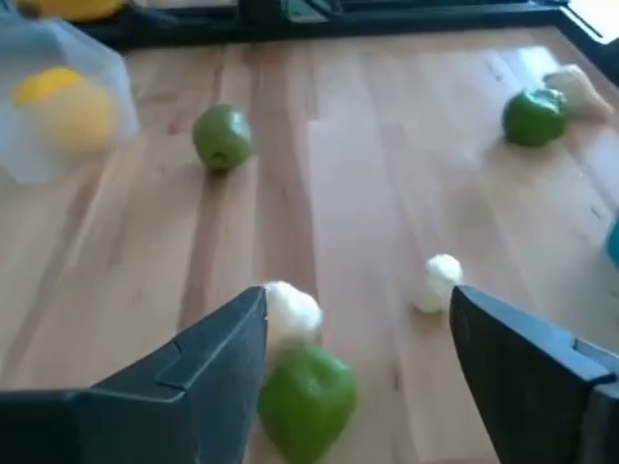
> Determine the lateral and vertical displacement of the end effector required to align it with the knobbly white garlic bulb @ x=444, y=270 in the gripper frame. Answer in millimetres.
right: 56 millimetres / down: 49 millimetres
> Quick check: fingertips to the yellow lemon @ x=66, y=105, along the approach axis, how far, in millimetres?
240 millimetres
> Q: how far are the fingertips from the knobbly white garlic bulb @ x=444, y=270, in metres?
0.142 metres
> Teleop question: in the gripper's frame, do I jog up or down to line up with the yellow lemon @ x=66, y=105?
up
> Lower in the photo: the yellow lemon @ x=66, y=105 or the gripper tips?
the gripper tips
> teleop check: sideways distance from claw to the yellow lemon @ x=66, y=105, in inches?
left: 8.4 inches
